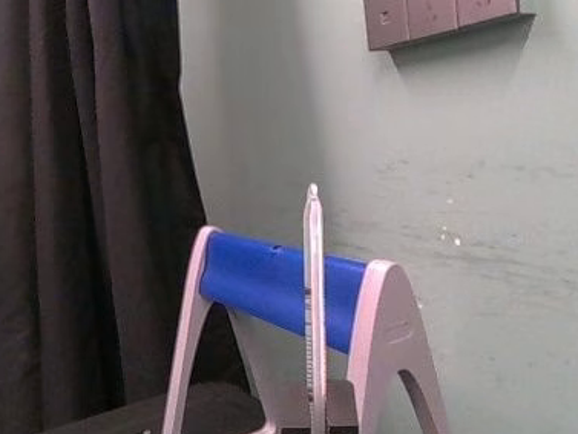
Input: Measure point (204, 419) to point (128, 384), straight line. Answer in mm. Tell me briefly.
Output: Just about 236 millimeters.
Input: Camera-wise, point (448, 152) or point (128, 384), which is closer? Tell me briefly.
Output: The closer one is point (448, 152).
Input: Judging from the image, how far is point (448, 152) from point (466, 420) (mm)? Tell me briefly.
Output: Around 396 millimeters.
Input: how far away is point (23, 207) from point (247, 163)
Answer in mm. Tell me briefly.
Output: I get 462 millimeters.
